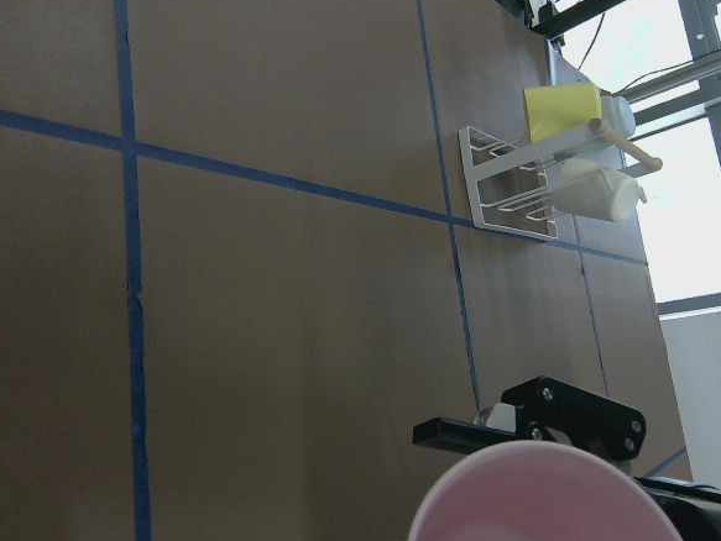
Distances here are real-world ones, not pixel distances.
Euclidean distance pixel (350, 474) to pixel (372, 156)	0.311 m.
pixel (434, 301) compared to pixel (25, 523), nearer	Pixel (25, 523).
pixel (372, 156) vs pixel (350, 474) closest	Pixel (350, 474).
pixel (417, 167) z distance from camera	0.652 m.
